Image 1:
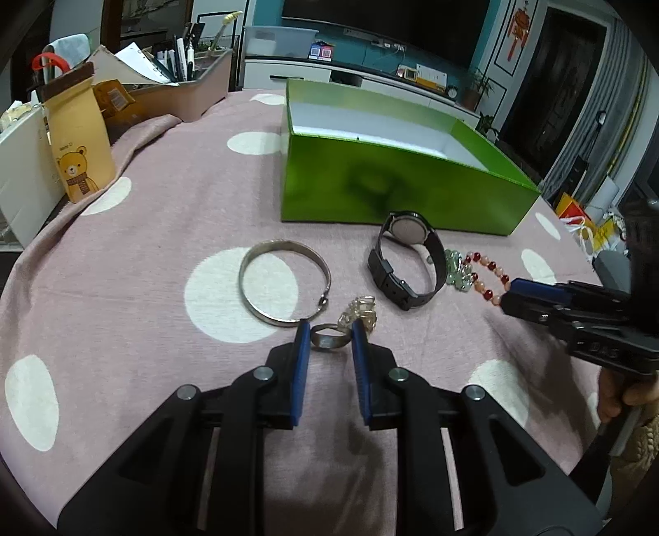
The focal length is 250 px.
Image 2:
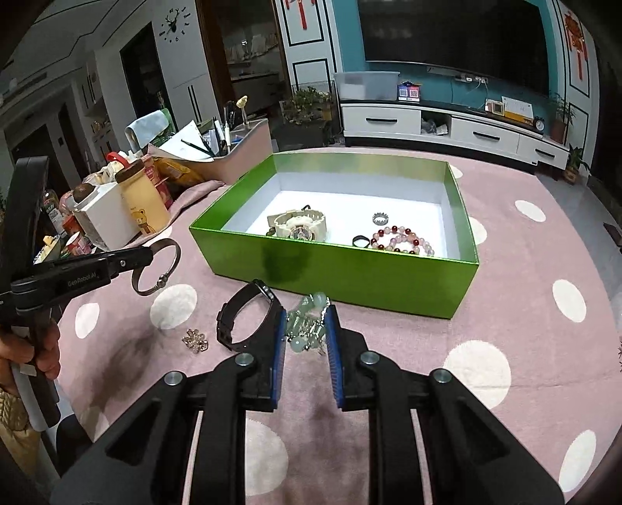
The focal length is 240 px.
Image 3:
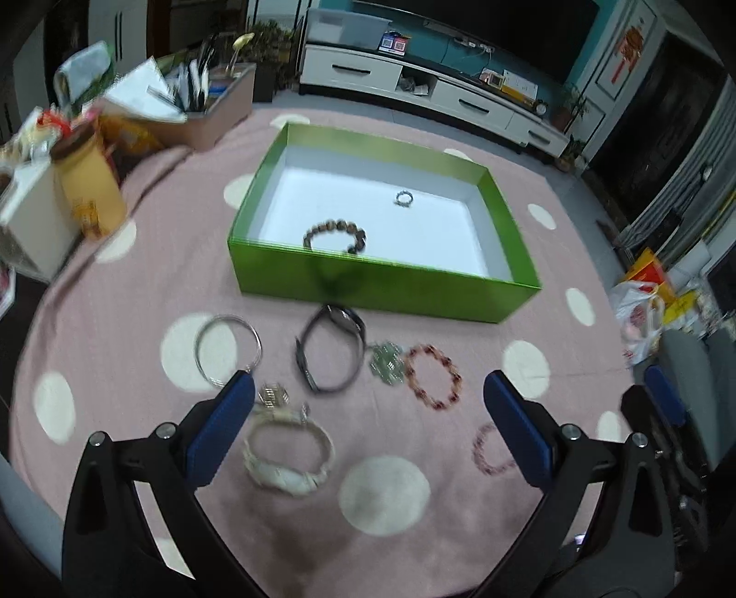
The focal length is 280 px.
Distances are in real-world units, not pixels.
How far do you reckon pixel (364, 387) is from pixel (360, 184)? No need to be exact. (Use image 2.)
approx 33 centimetres

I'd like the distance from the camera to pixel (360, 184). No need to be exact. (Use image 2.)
Its depth is about 35 centimetres.

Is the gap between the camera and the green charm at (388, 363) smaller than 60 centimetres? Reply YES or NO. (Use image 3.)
YES

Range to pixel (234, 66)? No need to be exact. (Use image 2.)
Roughly 290 centimetres from the viewpoint.

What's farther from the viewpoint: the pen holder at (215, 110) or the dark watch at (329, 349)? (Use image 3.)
The farther one is the pen holder.

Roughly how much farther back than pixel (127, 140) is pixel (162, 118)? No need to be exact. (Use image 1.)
4 centimetres farther.

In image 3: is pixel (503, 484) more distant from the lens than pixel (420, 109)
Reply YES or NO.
NO

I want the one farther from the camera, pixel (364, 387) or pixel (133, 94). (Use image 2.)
That's pixel (133, 94).

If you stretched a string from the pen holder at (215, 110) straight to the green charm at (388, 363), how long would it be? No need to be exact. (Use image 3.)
That's roughly 41 centimetres.

